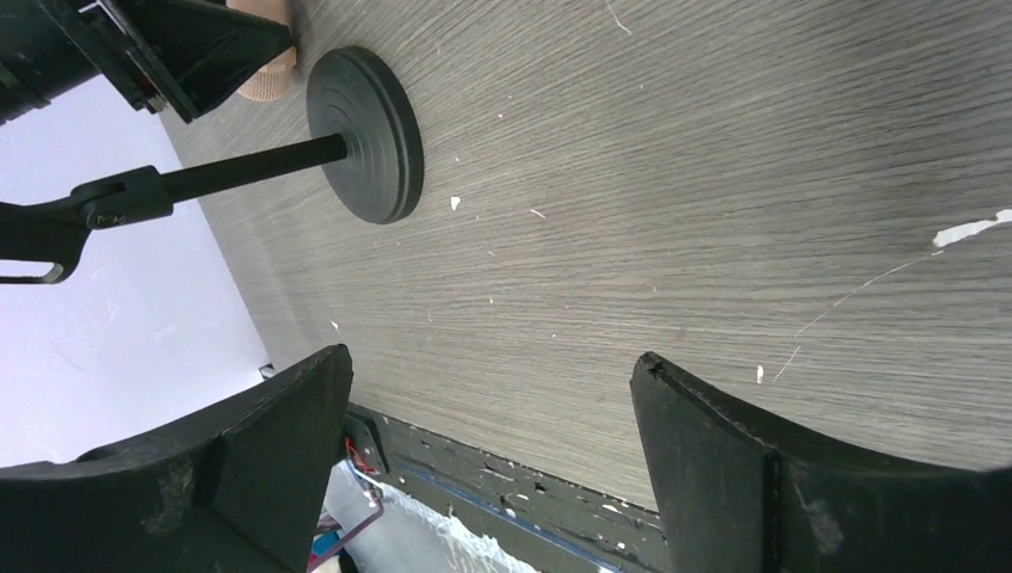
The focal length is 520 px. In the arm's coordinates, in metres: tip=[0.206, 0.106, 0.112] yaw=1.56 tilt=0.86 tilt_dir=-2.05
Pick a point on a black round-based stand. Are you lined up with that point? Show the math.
Black round-based stand: at (356, 98)
Going straight down, the gripper lands at: (672, 248)
Offset right in the picture ≈ -0.200 m
Offset up in the picture ≈ 0.037 m
Picture right, in the arm's axes = (cos(yaw), sin(yaw)) = (cos(1.56), sin(1.56)) = (0.011, 1.000)
Picture up, in the arm's axes = (-sin(yaw), cos(yaw)) = (-1.000, 0.011)
Move = offset right × picture right + offset up × picture up = -0.200 × (0.011, 1.000) + 0.037 × (-1.000, 0.011) = (-0.039, -0.200) m
Goal = tip + move = (0.206, 0.106) + (-0.039, -0.200) = (0.167, -0.094) m
Length of the move = √((-0.039)² + (-0.200)²) = 0.204 m
Lined up (within 0.02 m)? 0.204 ≥ 0.02, so no
